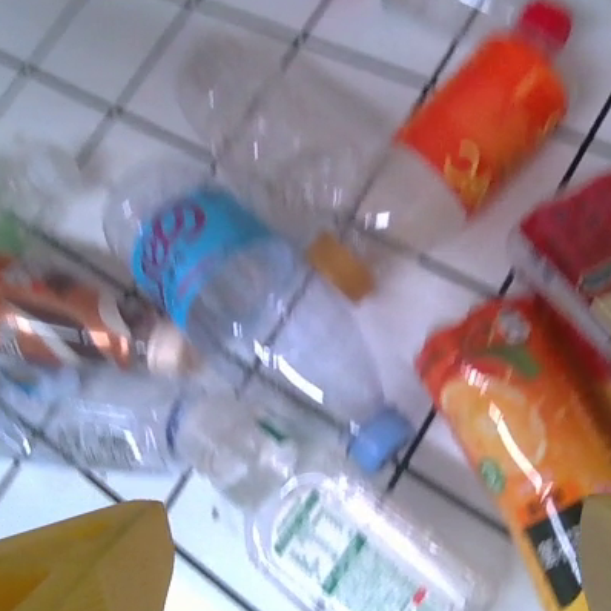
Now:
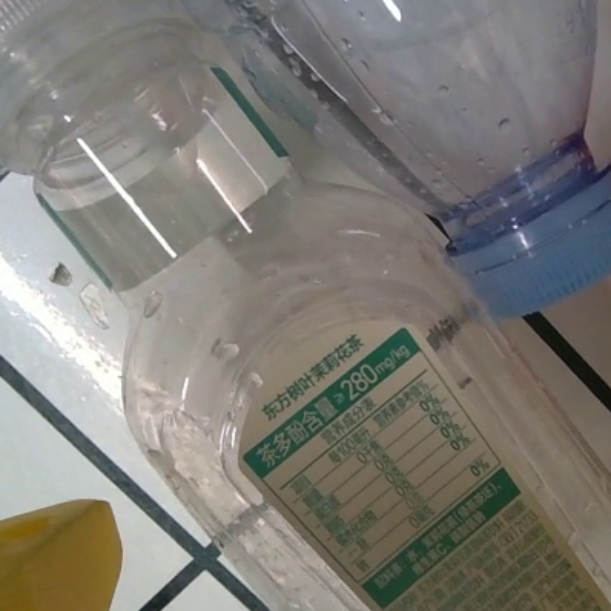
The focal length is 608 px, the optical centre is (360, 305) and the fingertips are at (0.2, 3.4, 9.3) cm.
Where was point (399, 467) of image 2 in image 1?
[323, 540]
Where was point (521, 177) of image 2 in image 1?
[361, 415]
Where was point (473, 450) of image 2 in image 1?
[347, 528]
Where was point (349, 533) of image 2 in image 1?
[312, 568]
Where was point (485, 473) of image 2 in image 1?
[352, 535]
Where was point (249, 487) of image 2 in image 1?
[277, 563]
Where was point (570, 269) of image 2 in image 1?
[382, 445]
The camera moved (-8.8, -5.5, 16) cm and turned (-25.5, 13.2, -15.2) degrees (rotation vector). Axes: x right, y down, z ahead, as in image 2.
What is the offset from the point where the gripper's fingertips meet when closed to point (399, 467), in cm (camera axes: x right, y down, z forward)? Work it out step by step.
Same point in image 1: (323, 540)
Lens distortion: small
Corrected for the turn = (323, 540) rotated by (25.5, -13.2, 15.2) degrees = (159, 228)
Shift in x = 159 − 399 = -240 px
Pixels from centre = 159 − 360 = -201 px
Depth = (focal length × move right − pixels from centre × move ahead) / shift = (608 × (-8.8) − (-201) × 16) / (-240) = (-5350.4 − (-3216)) / (-240) = -2134.4 / (-240) = 8.9 cm
Right of the camera = (x − centre x) × depth / focal length = (399 − 360) × 8.9 / 608 = 0.6 cm
Down from the camera = (y − centre y) × depth / focal length = (467 − 305) × 8.9 / 608 = 2.4 cm
From the fingertips = (right, down, depth) − fingertips = (0.6, 2.4, 8.9) − (0.2, 3.4, 9.3) = (0.4, -1.0, -0.4) cm
Between the fingers? maybe
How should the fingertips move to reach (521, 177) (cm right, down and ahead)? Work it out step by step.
Same point in image 1: (361, 415)
Lens distortion: small
Corrected for the turn = (361, 415) rotated by (25.5, -13.2, 15.2) degrees = (223, 117)
Shift in x = 223 − 521 = -298 px
Pixels from centre = 223 − 360 = -137 px
Depth = (focal length × move right − pixels from centre × move ahead) / shift = (608 × (-8.8) − (-137) × 16) / (-298) = (-5350.4 − (-2192)) / (-298) = -3158.4 / (-298) = 10.6 cm
Right of the camera = (x − centre x) × depth / focal length = (521 − 360) × 10.6 / 608 = 2.8 cm
Down from the camera = (y − centre y) × depth / focal length = (177 − 305) × 10.6 / 608 = -2.2 cm
From the fingertips = (right, down, depth) − fingertips = (2.8, -2.2, 10.6) − (0.2, 3.4, 9.3) = (2.6, -5.6, 1.3) cm
Between the fingers? no
